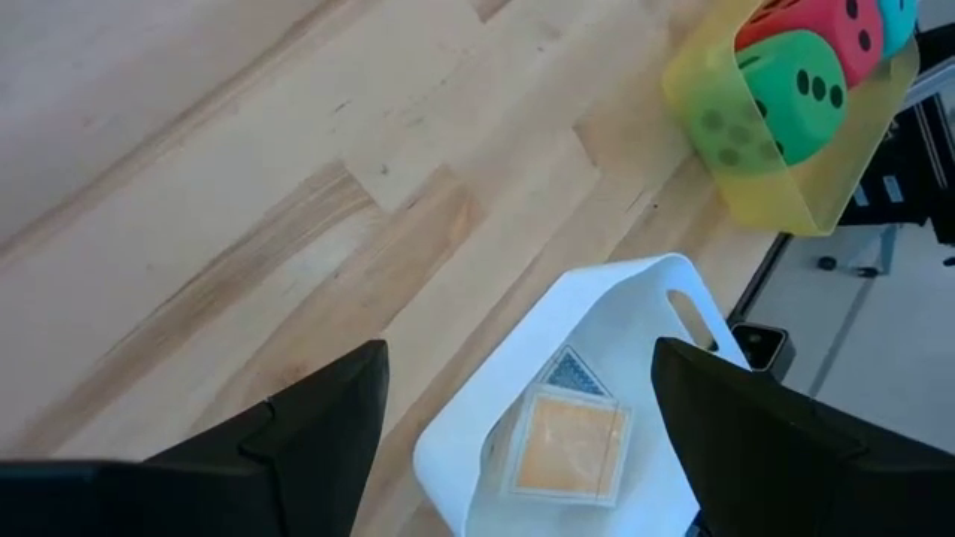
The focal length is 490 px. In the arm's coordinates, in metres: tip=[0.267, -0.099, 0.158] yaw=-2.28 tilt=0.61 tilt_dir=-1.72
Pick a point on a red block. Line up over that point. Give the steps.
Red block: at (843, 21)
Spot straight below the gripper: (338, 298)
Offset right in the picture ≈ 0.356 m
Offset up in the picture ≈ 0.195 m
Picture right, in the arm's axes = (cos(yaw), sin(yaw)) = (cos(-2.28), sin(-2.28)) = (-0.651, -0.759)
Picture up, in the arm's axes = (-sin(yaw), cos(yaw)) = (0.759, -0.651)
Move = offset right × picture right + offset up × picture up = 0.356 × (-0.651, -0.759) + 0.195 × (0.759, -0.651) = (-0.084, -0.397) m
Target = tip + move = (0.267, -0.099) + (-0.084, -0.397) = (0.183, -0.496) m
Length of the move = √((-0.084)² + (-0.397)²) = 0.406 m
Lined up before moving (within 0.02 m)? 0.406 ≥ 0.02, so no
